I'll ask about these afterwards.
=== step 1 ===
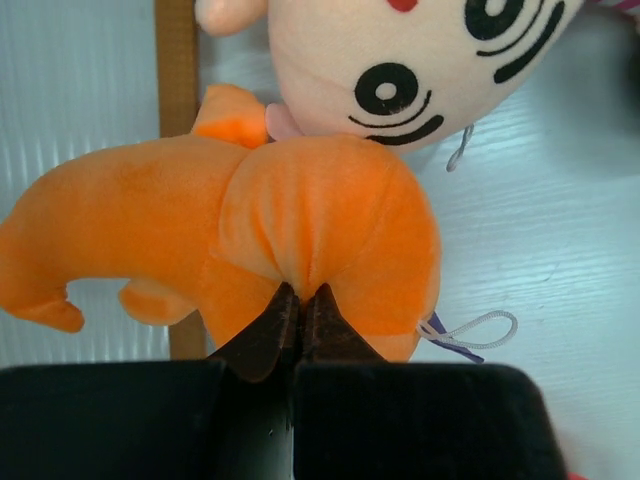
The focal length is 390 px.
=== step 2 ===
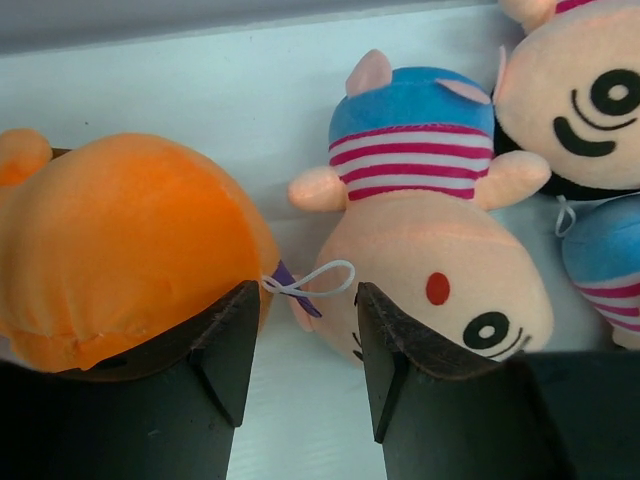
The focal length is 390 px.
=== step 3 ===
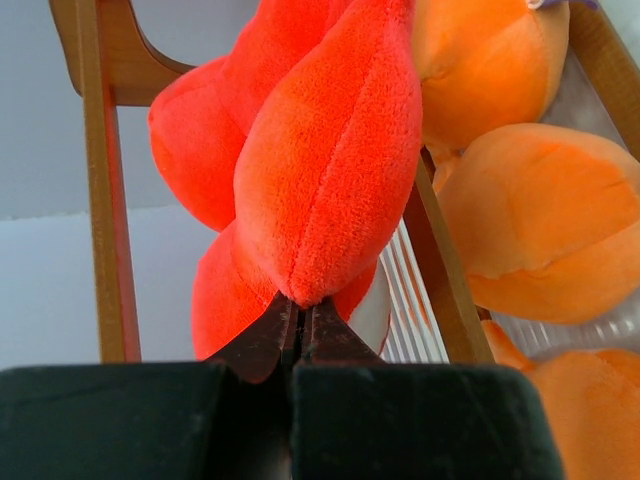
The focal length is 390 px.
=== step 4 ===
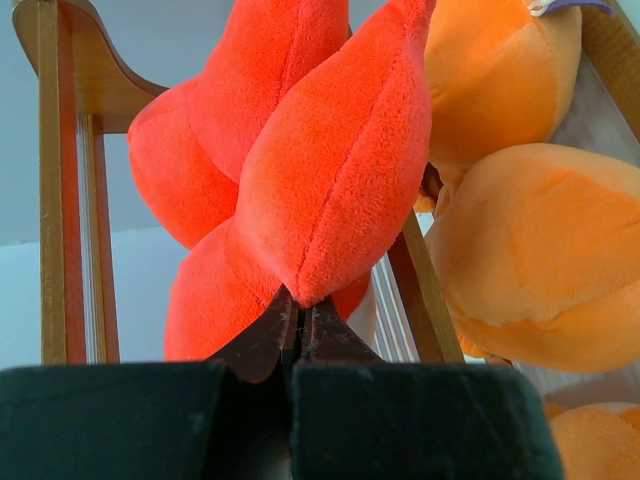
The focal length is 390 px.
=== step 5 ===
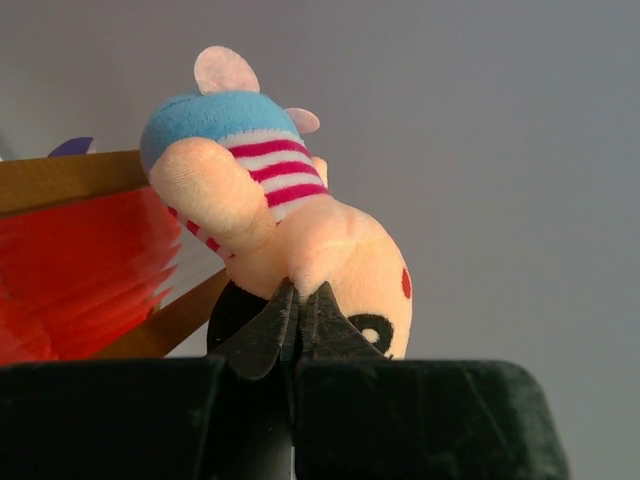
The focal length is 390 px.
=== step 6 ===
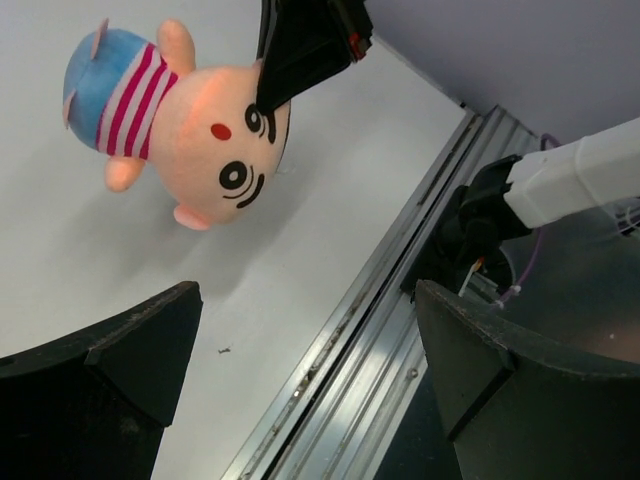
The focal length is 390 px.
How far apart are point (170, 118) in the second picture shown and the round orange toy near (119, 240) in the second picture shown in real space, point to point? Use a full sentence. The segment joining point (170, 118) in the second picture shown and the round orange toy near (119, 240) in the second picture shown has a length of 148 mm.
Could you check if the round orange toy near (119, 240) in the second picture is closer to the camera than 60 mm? No
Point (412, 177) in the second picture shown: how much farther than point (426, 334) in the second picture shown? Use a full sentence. Behind point (426, 334) in the second picture shown, at a greater camera distance, sits point (412, 177) in the second picture shown, by 95 mm.
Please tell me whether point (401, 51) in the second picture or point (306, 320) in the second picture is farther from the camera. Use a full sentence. As for point (401, 51) in the second picture and point (306, 320) in the second picture, the farther away is point (401, 51) in the second picture.
